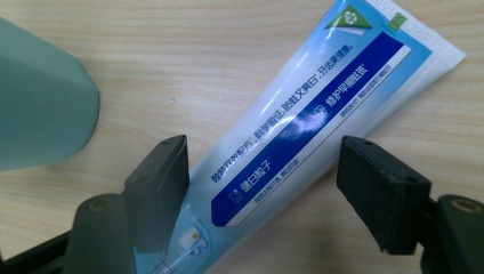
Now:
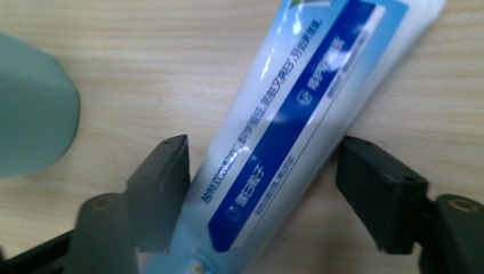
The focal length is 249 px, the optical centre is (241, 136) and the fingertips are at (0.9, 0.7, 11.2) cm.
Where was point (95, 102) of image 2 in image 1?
[113, 100]
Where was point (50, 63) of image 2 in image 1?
[74, 64]
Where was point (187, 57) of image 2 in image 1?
[200, 61]
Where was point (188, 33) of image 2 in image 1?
[201, 40]
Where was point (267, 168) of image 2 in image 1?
[273, 164]
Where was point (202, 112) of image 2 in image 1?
[213, 111]
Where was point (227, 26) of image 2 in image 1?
[237, 34]
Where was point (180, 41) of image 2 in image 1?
[194, 47]
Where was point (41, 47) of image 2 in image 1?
[67, 50]
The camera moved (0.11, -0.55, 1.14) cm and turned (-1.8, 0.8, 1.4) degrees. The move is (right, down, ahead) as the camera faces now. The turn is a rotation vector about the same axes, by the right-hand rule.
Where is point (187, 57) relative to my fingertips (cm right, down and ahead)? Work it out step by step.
Match in image 1: (200, 61)
Lens distortion: small
With the camera's turn undone = (200, 61) rotated by (1.8, -0.8, -1.4) degrees = (194, 53)
Disparity in x = 194 - 187 = 7 px, too small to triangulate
Estimated depth ≈ 12.4 cm
Right of the camera = (x - centre x) · depth / focal length = (187 - 241) · 12.4 / 249 = -2.7 cm
Down from the camera = (y - centre y) · depth / focal length = (57 - 136) · 12.4 / 249 = -3.9 cm
From the fingertips = (right, down, depth) - fingertips = (-2.7, -3.9, 12.4) - (0.9, 0.7, 11.2) = (-3.6, -4.6, 1.2) cm
Is that point where the fingertips would close? no
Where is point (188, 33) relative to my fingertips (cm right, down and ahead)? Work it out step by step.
Match in image 1: (201, 40)
Lens distortion: small
With the camera's turn undone = (201, 40) rotated by (1.8, -0.8, -1.4) degrees = (194, 32)
Disparity in x = 194 - 188 = 6 px, too small to triangulate
Estimated depth ≈ 12.4 cm
Right of the camera = (x - centre x) · depth / focal length = (188 - 241) · 12.4 / 249 = -2.6 cm
Down from the camera = (y - centre y) · depth / focal length = (33 - 136) · 12.4 / 249 = -5.1 cm
From the fingertips = (right, down, depth) - fingertips = (-2.6, -5.1, 12.4) - (0.9, 0.7, 11.2) = (-3.5, -5.8, 1.2) cm
Is that point where the fingertips would close? no
